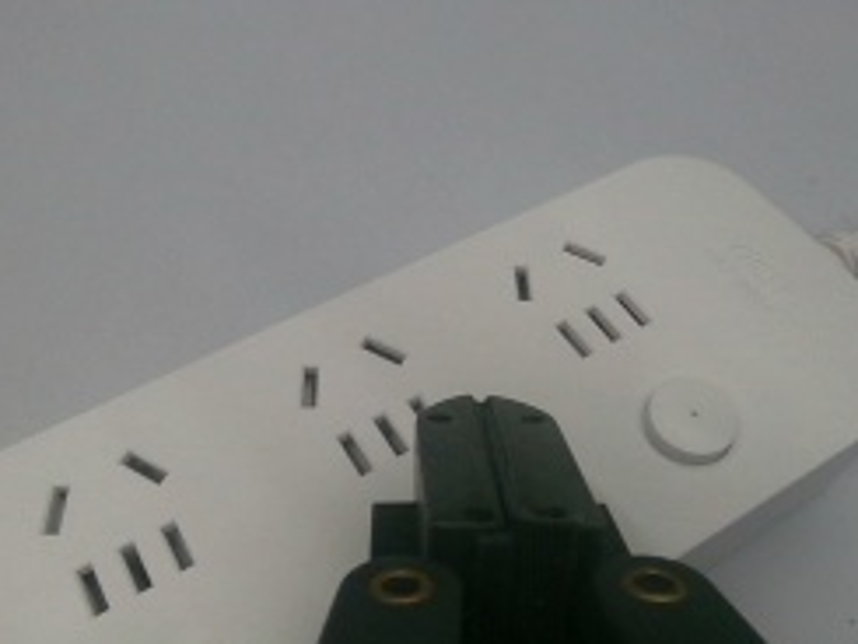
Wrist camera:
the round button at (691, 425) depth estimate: 0.118 m
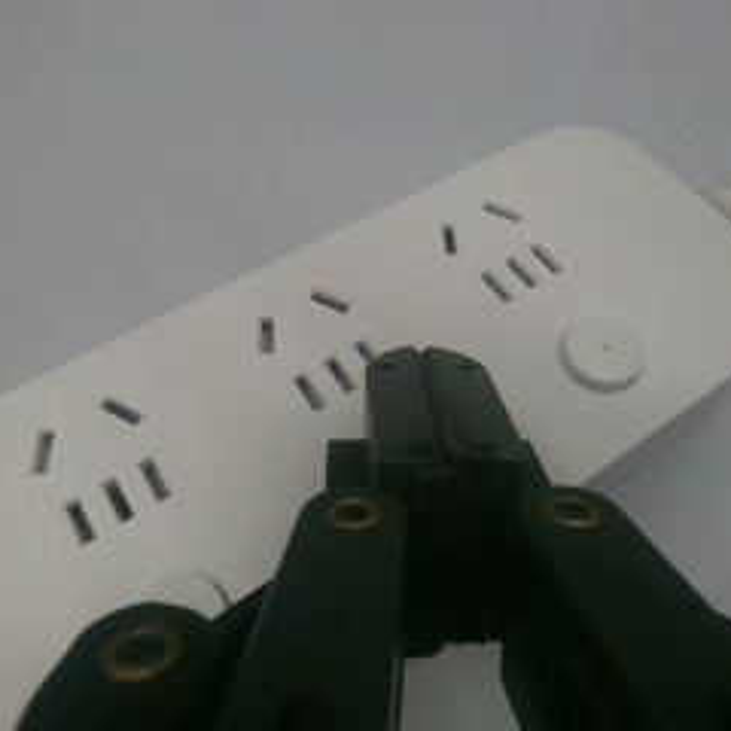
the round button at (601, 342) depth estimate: 0.119 m
